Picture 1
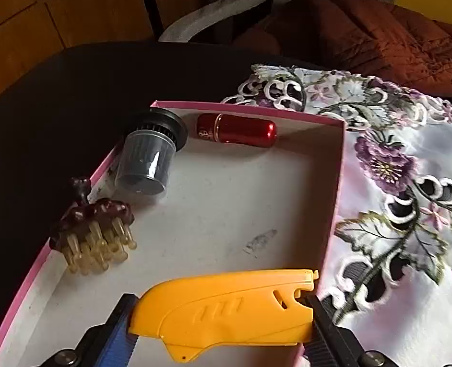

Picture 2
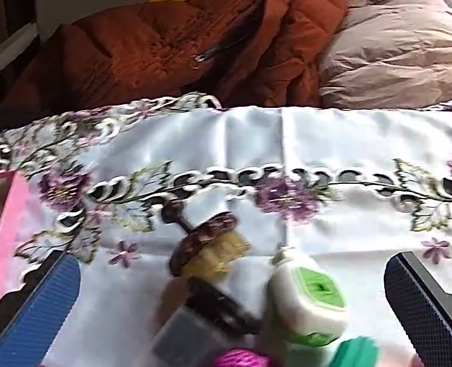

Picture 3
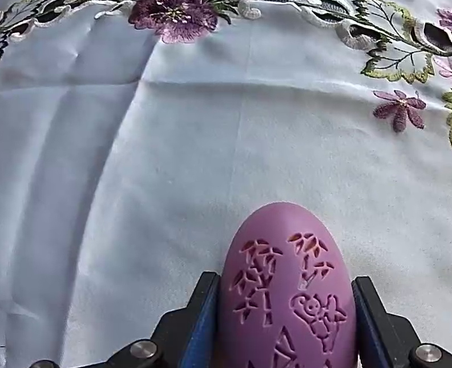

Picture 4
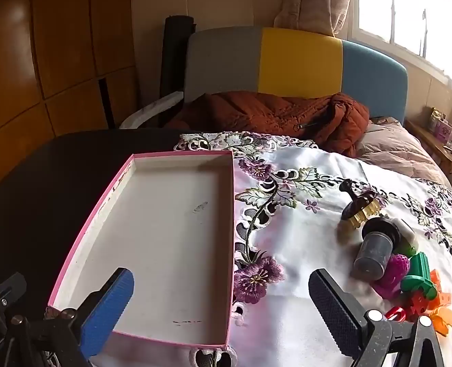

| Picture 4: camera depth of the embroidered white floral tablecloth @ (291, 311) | 17 cm |
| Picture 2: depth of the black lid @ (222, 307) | 21 cm |
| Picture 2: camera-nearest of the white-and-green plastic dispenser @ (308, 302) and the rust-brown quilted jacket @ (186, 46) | the white-and-green plastic dispenser |
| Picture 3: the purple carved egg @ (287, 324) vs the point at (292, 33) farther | the point at (292, 33) |
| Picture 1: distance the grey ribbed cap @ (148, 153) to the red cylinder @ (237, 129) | 8 cm |
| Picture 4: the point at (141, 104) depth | 137 cm |
